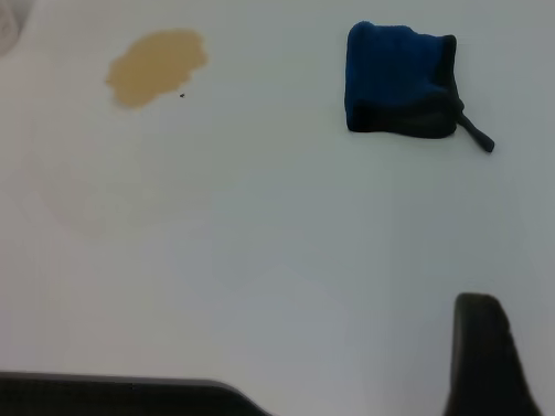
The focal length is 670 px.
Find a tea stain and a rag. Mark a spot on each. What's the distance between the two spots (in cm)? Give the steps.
Tea stain: pixel (158, 66), depth ≈ 61.6 cm
Rag: pixel (397, 75), depth ≈ 58.3 cm
Offset across the image ≈ 21.7 cm
Depth offset = 61.6 - 58.3 = 3.3 cm
Distance = √(offset across the image² + depth offset²) = √(21.7² + 3.3²) = 21.9 cm
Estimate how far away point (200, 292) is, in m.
0.497
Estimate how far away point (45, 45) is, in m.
0.634
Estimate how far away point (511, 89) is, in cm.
59.0
